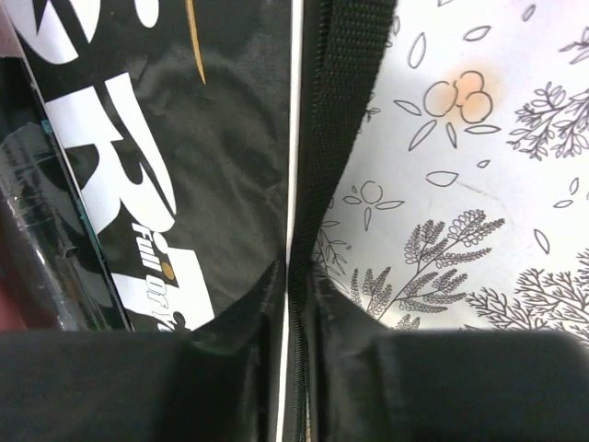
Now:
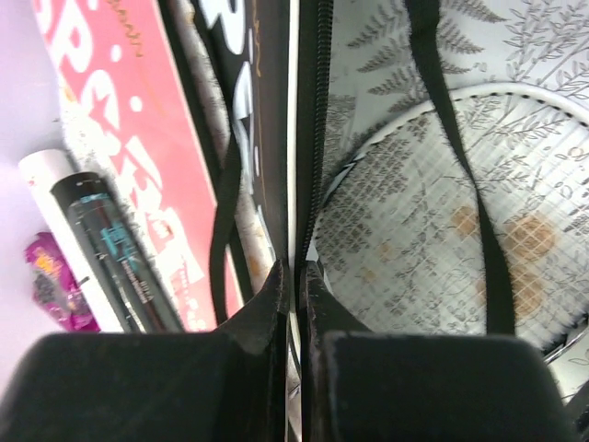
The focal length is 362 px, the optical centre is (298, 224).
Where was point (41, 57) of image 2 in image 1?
out of view
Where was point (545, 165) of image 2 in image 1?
out of view
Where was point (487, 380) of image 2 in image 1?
on the gripper
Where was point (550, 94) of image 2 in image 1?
out of view
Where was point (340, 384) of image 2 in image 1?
on the gripper
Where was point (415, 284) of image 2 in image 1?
out of view
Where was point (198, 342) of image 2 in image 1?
on the gripper
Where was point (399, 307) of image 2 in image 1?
out of view
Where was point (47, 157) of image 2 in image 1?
out of view
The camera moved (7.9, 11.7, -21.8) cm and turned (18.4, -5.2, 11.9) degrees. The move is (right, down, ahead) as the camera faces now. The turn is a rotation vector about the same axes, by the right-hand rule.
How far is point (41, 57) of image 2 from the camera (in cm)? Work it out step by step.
Match in image 1: out of view, so can't triangulate
Estimated depth ≈ 52.3 cm
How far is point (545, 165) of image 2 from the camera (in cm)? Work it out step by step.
Match in image 1: out of view, so can't triangulate
Estimated depth ≈ 21.3 cm
